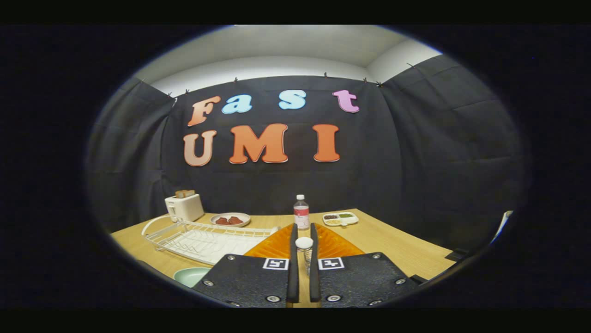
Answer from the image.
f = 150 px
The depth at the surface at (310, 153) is 880 mm.
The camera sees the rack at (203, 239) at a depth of 438 mm.
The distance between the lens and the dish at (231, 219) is 700 mm.
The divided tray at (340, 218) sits 693 mm from the camera.
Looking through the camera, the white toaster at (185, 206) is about 565 mm away.
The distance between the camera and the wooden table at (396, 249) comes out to 350 mm.
